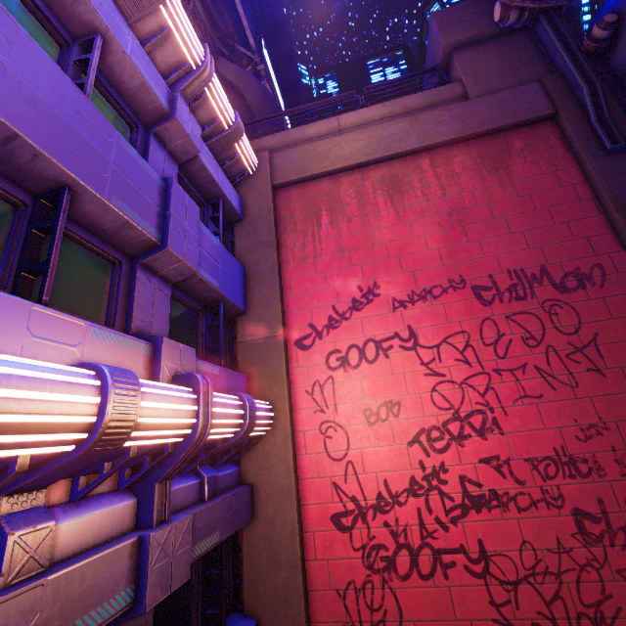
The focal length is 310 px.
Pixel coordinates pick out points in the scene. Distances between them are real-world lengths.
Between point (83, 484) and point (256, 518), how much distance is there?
420 centimetres

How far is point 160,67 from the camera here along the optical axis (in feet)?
22.0

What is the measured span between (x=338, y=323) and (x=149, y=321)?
173 inches

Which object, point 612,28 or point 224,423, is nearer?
point 224,423

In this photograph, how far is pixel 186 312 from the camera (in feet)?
22.3

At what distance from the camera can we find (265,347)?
7871mm

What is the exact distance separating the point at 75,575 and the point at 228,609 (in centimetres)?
459

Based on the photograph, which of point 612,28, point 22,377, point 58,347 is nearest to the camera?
point 22,377

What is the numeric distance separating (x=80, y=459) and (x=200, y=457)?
2735mm

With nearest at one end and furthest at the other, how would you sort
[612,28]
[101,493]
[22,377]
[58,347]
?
[22,377] < [58,347] < [101,493] < [612,28]

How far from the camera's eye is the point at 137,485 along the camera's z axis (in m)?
4.19

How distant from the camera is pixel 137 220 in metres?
4.69

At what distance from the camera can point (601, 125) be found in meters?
7.78

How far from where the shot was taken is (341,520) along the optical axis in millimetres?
6566

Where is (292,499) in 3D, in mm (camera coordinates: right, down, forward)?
(-424, 3939, 6617)

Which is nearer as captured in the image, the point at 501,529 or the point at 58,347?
the point at 58,347

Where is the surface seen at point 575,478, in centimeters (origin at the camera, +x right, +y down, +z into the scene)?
(500, 316, 596)

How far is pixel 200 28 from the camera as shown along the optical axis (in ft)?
66.8

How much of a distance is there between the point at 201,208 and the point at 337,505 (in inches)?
308

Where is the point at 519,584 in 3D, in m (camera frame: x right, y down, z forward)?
(3.73, 4.90, 5.65)

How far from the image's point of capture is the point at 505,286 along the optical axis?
740 cm

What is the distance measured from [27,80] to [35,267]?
2000 millimetres

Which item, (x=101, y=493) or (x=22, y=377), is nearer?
(x=22, y=377)
